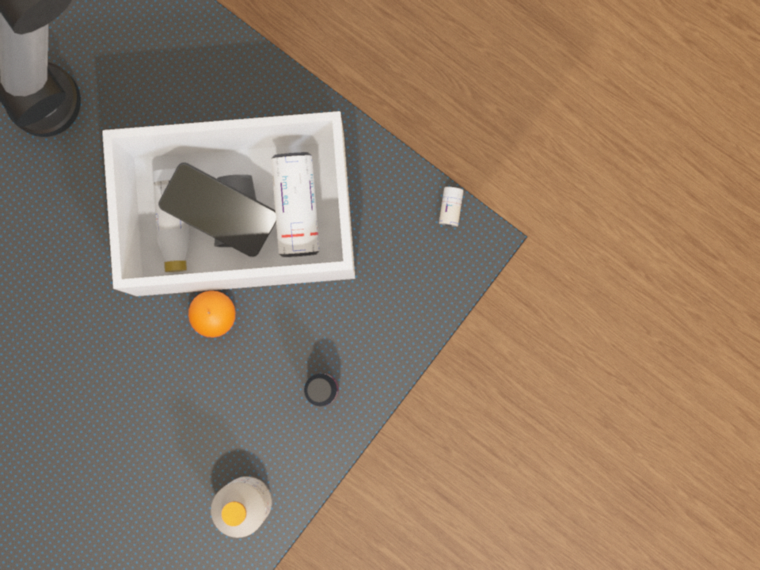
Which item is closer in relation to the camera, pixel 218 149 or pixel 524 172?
pixel 218 149

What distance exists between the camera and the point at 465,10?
2.898m

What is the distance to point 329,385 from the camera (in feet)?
5.979

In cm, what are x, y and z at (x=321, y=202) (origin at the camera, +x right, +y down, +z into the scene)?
(-8.0, -11.4, 195.9)

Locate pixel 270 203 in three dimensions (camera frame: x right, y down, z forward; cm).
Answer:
(-15.1, -11.3, 195.9)

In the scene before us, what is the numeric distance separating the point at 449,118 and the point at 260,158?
98.4cm

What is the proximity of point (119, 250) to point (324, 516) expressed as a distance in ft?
3.876

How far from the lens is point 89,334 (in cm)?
195.1

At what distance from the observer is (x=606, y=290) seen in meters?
2.862

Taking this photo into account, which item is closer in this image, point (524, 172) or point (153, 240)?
point (153, 240)

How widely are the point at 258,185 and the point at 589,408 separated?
3.705 feet

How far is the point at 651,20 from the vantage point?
2897 millimetres

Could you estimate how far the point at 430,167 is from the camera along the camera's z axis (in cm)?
196.5

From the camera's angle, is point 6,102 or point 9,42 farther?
point 6,102

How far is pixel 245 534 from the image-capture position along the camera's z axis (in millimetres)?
1809

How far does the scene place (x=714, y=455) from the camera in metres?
2.841

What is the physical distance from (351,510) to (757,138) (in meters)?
1.107

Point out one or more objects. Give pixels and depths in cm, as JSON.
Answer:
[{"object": "bottle", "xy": [169, 227], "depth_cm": 191.3}]
